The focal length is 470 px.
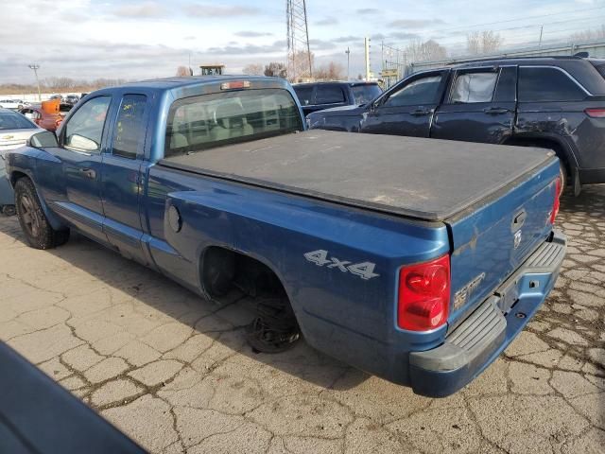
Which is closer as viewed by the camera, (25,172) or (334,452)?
(334,452)

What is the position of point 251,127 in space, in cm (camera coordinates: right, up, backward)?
(-43, 85, -399)

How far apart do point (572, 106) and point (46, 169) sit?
5388mm

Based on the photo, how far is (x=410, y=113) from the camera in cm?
618

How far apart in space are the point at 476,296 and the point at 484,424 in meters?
0.65

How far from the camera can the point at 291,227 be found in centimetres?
224

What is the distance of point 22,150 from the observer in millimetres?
4965

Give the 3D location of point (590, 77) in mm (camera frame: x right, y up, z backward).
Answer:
(3060, 1593, -4988)

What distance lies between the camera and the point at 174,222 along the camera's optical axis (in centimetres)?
301

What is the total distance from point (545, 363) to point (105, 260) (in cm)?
401

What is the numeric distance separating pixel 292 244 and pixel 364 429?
1010mm

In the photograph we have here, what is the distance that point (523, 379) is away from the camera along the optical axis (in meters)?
2.65

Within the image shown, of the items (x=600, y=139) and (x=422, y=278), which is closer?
(x=422, y=278)

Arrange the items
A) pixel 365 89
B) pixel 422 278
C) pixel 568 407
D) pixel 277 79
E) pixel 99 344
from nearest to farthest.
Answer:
1. pixel 422 278
2. pixel 568 407
3. pixel 99 344
4. pixel 277 79
5. pixel 365 89

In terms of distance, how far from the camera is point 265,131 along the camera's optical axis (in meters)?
4.12

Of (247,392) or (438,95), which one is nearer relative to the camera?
(247,392)

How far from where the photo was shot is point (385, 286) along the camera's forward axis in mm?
1951

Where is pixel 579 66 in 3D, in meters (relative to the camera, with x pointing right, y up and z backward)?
(3.00, 1.73, -5.07)

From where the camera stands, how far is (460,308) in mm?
2160

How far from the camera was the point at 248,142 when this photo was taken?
3893 millimetres

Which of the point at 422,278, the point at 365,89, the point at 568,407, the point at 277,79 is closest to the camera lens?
the point at 422,278

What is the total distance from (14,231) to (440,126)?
5607mm

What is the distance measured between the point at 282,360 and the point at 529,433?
1422mm
